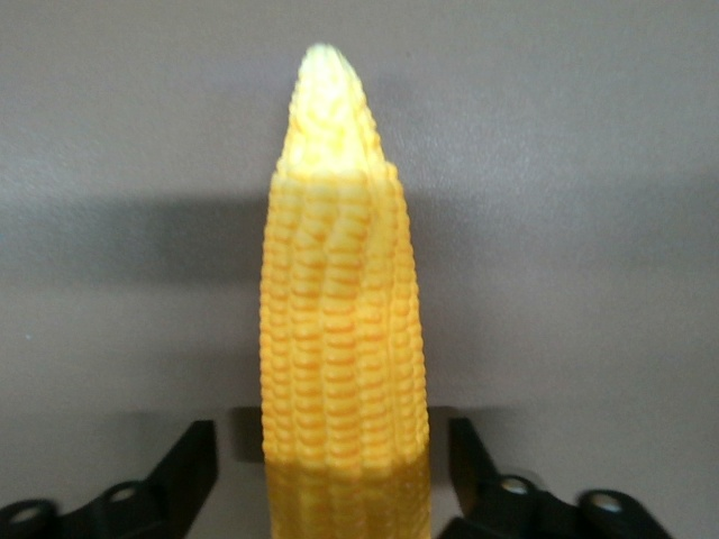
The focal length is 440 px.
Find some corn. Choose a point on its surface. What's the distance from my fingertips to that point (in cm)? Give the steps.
Where the fingertips would meet: pixel (333, 429), depth ≈ 16.4 cm
Corn: pixel (345, 427), depth ≈ 11.5 cm
Ahead = object depth - fingertip depth = 11.5 - 16.4 = -4.9 cm
Right of the fingertips ≈ 0.6 cm
Down from the fingertips ≈ -1.8 cm
Total distance = sqrt(ahead^2 + right^2 + down^2) = sqrt((-4.9)^2 + 0.6^2 + (-1.8)^2) = 5.3 cm
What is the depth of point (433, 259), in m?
0.141
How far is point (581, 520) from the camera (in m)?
0.098
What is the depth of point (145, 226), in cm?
13.9
